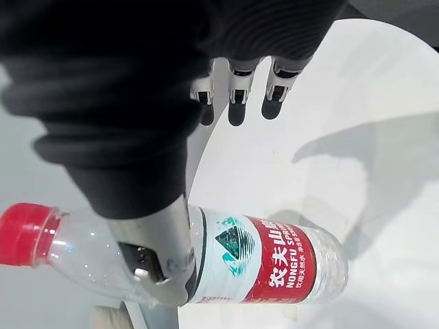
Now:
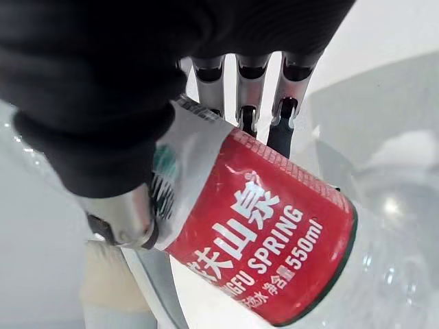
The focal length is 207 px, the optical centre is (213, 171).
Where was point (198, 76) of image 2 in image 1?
on the gripper
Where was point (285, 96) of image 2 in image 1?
on the gripper
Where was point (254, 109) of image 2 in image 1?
on the gripper
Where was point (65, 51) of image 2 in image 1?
on the gripper
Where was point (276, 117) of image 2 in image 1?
on the gripper
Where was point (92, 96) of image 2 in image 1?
on the gripper
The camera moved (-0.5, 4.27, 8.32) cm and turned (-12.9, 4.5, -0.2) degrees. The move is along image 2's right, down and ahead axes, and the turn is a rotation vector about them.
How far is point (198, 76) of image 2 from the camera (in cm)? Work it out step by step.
In image 1: it moves with the camera, so can't triangulate
Depth by eye ≈ 9.4 cm
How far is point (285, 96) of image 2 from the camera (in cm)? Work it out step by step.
In image 1: it moves with the camera, so can't triangulate
Depth by eye ≈ 10.6 cm
